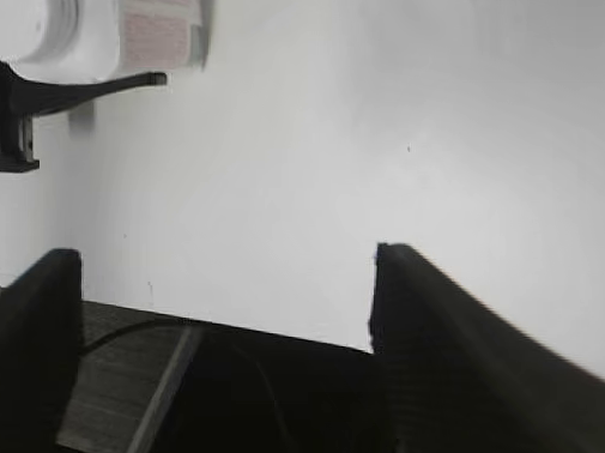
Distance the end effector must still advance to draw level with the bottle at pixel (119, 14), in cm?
15.0 cm
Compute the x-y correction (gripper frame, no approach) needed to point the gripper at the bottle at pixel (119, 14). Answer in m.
0.042 m to the left, 0.030 m up
